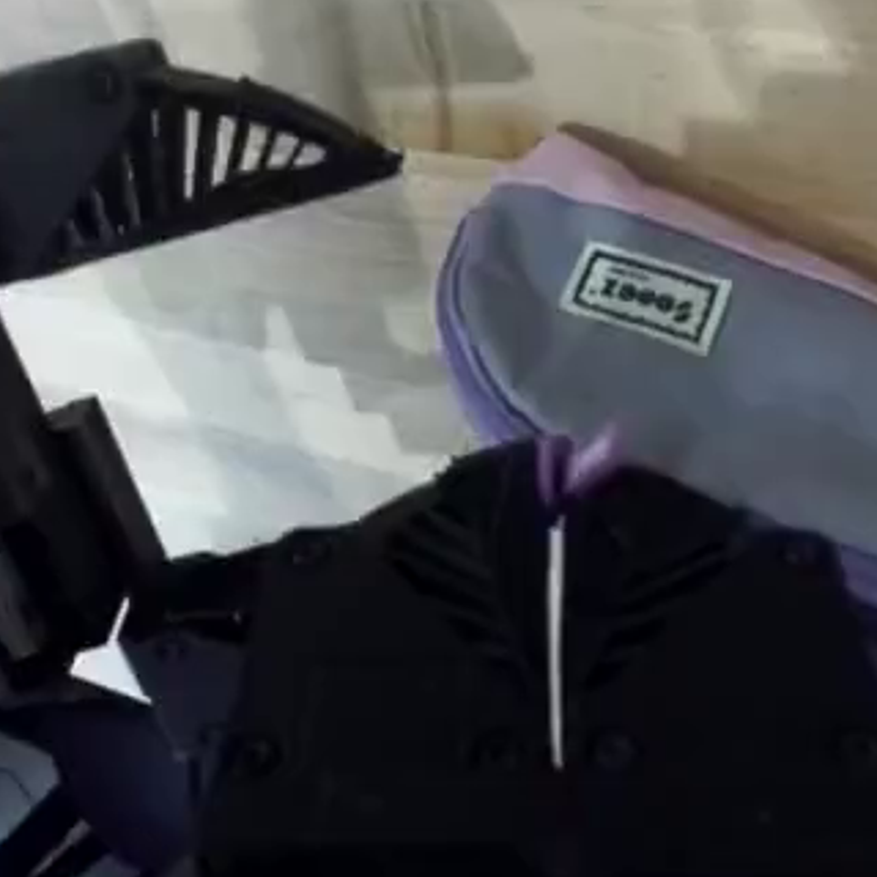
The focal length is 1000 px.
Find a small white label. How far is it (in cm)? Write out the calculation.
Pixel: (639, 294)
Edges: (574, 271), (723, 319)
Span in pixels = sqrt((723 - 574)**2 + (319 - 271)**2) = 157 px
Physical span ~ 4.0 cm
Distance = focal length * physical span / span in pixels = 1000 * 4.0 / 157 = 25.5 cm
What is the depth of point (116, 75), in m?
0.199
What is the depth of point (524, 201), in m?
0.271
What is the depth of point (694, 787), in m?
0.103
